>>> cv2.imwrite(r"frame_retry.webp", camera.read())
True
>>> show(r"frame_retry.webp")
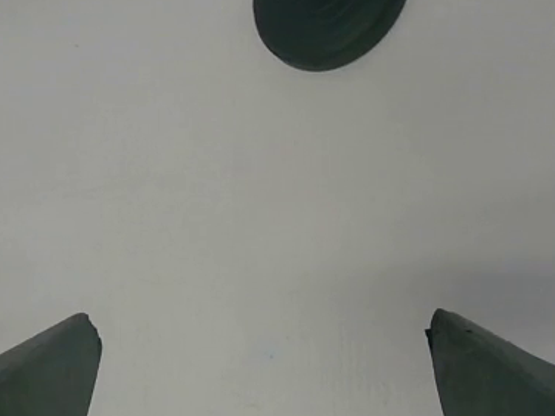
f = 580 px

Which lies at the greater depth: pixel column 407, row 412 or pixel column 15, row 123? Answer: pixel column 15, row 123
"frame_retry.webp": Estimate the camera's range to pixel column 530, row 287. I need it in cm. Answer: 30.7
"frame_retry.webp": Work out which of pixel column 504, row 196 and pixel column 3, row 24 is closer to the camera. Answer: pixel column 504, row 196
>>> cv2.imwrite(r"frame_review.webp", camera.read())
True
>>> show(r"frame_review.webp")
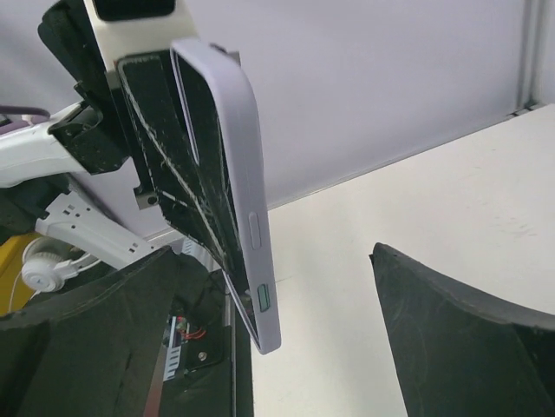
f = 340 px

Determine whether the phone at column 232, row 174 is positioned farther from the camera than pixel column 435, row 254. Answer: no
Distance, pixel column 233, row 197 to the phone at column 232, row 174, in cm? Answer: 1.0
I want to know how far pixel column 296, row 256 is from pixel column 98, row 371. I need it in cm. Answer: 59.2
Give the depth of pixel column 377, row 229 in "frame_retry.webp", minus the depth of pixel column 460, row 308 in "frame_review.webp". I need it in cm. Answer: 27.7
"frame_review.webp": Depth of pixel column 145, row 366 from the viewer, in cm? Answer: 11.3
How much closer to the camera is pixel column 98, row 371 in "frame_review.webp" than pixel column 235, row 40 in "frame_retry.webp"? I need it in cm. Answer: 35.4
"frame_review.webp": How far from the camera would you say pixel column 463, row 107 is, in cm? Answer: 76.6
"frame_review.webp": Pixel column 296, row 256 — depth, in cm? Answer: 66.9
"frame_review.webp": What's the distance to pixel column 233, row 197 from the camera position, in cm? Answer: 11.5
